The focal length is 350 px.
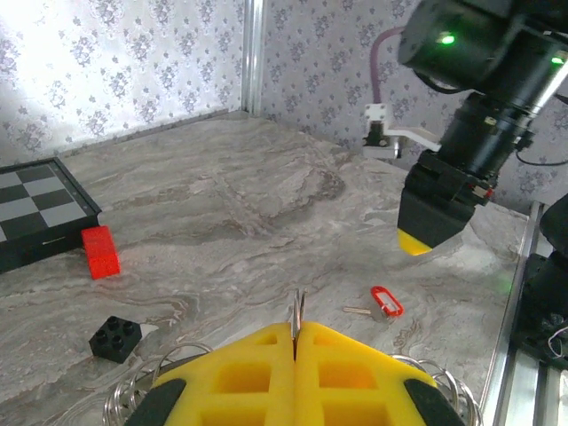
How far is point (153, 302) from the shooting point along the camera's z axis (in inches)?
14.69

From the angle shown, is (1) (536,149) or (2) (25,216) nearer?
(2) (25,216)

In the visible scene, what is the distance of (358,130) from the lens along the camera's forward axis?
33.41 inches

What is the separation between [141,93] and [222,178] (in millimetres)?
296

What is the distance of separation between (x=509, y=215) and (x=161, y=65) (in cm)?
75.1

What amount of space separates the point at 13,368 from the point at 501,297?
1.733ft

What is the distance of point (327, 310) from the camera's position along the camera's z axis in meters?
0.391

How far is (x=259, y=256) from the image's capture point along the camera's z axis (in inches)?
17.81

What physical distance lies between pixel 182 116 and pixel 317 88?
339 millimetres

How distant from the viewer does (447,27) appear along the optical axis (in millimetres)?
243

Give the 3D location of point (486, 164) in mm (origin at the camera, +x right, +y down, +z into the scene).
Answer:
(162, -40, 282)

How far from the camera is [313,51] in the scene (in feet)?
2.748

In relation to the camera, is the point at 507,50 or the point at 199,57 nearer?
the point at 507,50

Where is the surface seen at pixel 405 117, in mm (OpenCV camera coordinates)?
(259, -213, 771)

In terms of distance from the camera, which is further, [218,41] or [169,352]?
[218,41]

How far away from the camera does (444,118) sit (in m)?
0.722

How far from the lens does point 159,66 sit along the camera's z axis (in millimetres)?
737

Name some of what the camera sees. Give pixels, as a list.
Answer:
- keyring [297, 311]
